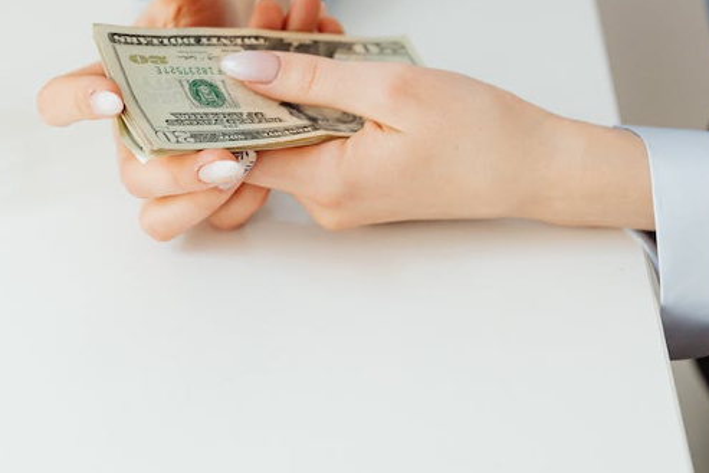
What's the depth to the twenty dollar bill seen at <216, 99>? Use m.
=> 0.912
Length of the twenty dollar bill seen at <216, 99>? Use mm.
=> 133
